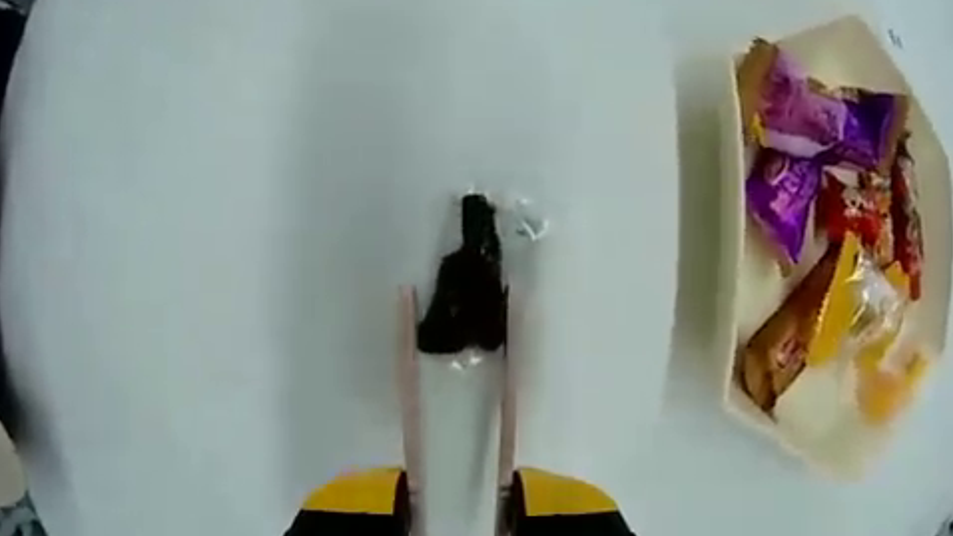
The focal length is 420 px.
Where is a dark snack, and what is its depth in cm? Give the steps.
Location: (465, 315)
Edge pixels: (461, 202), (461, 349)
Apparent size = 349 − 202 = 147 px
Actual size ≈ 4.7 cm
Depth = focal length × actual size / apparent size = 420 × 4.7 / 147 = 13.4 cm
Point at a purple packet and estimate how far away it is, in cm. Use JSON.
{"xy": [784, 182], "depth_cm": 11.6}
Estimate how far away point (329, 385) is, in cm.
14.1
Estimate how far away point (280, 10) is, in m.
0.130
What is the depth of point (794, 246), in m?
0.119
